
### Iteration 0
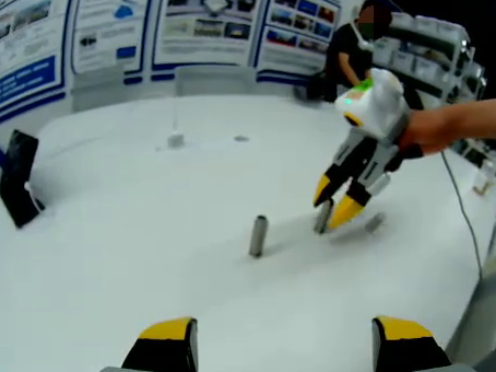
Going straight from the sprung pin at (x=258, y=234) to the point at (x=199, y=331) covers 0.123 m.
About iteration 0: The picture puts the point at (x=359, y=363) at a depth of 0.158 m.

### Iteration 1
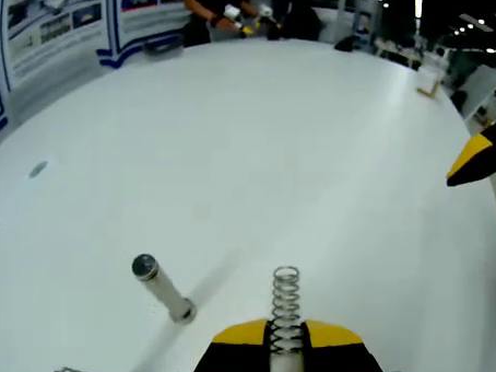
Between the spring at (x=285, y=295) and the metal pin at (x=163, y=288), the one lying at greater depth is the spring.
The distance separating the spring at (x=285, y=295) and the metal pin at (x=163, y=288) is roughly 0.073 m.
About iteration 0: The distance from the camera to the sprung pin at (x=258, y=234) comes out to 0.253 m.
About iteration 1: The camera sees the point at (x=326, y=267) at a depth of 0.140 m.

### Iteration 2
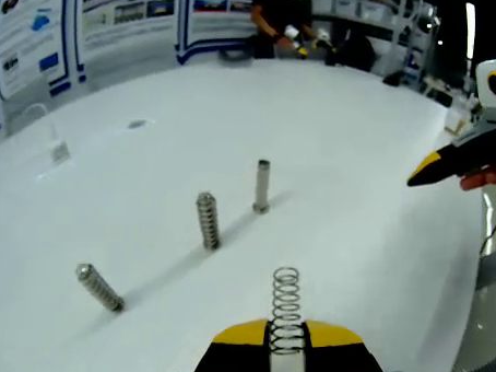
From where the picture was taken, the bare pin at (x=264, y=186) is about 0.223 m away.
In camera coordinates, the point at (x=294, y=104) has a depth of 0.533 m.
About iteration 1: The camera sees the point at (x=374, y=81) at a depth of 0.544 m.

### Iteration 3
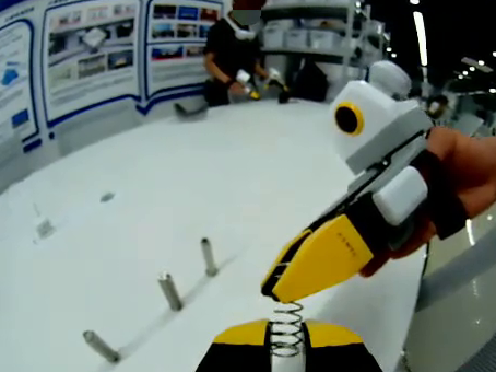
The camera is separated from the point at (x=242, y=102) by 1.529 m.
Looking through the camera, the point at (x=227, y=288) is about 0.270 m away.
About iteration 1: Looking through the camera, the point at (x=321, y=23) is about 1.728 m away.
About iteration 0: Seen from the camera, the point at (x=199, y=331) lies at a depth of 0.185 m.
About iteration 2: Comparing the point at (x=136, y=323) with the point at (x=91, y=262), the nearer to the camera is the point at (x=136, y=323).
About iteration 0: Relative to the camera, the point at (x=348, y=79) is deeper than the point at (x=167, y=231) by 1.061 m.
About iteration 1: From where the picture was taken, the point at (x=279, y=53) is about 0.766 m away.
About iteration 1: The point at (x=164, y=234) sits 0.165 m from the camera.
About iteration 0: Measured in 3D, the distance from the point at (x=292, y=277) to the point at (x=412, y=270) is 0.191 m.
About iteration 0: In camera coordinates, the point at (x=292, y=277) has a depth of 0.251 m.
